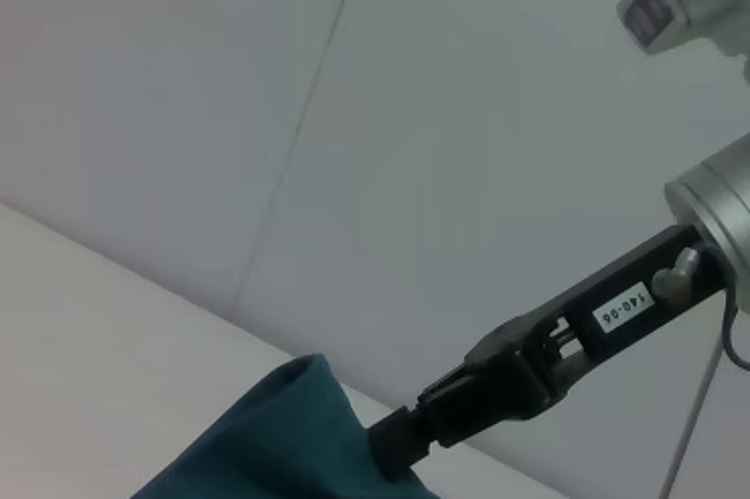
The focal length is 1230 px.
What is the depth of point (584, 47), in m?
0.94
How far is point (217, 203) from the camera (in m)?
1.07
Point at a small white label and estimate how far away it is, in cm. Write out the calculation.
Pixel: (635, 299)
Edge pixels: (599, 323), (648, 292)
Size in pixels = √((648 − 599)² + (323 − 292)²) = 58 px
True size ≈ 2.3 cm
Distance = focal length × true size / size in pixels = 1230 × 2.3 / 58 = 48.8 cm
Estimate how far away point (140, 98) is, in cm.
112.0
